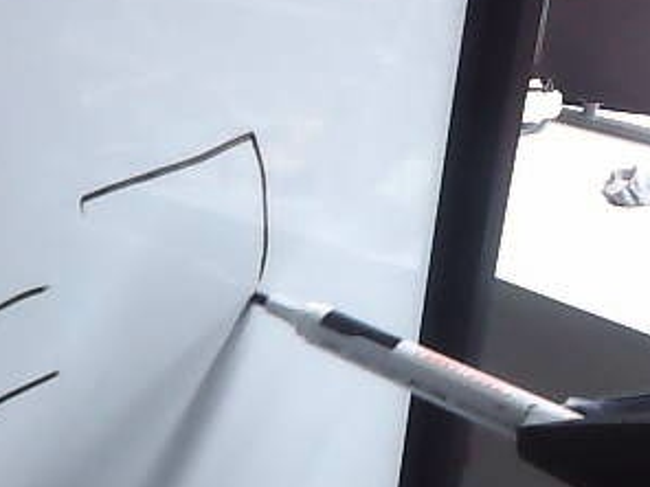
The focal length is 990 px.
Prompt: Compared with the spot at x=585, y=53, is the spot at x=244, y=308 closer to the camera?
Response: Yes.

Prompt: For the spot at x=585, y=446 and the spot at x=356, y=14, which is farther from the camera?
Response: The spot at x=356, y=14.

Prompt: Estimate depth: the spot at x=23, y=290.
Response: 0.275 m.

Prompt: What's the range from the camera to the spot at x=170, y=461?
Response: 0.345 m.

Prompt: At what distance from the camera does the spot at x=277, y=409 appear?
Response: 0.390 m.

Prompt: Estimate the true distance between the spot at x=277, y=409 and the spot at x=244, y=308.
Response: 0.055 m.

